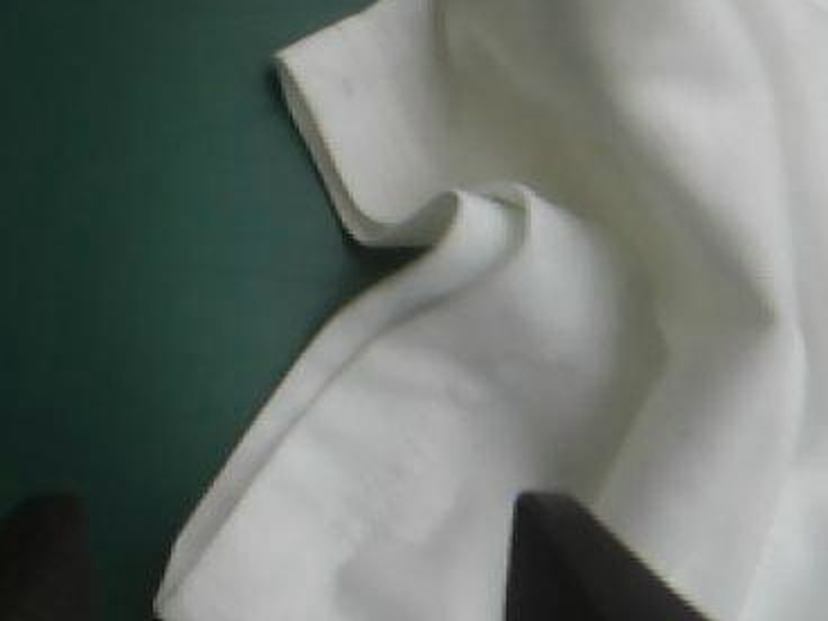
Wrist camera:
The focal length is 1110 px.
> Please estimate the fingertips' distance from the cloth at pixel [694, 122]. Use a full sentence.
From the fingertips, the distance to the cloth at pixel [694, 122] comes to 10.5 cm.
